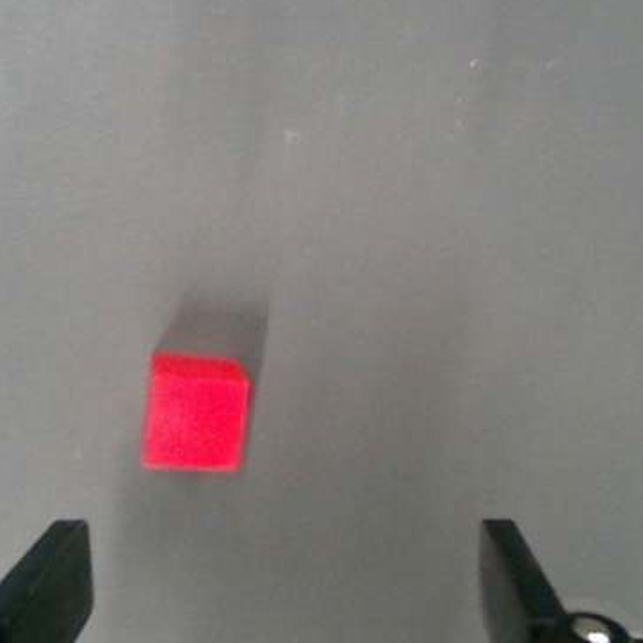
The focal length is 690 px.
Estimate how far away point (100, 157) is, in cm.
26.0
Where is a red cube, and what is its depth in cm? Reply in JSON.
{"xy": [198, 394], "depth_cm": 24.9}
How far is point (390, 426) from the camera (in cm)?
31.1
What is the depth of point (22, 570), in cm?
12.7
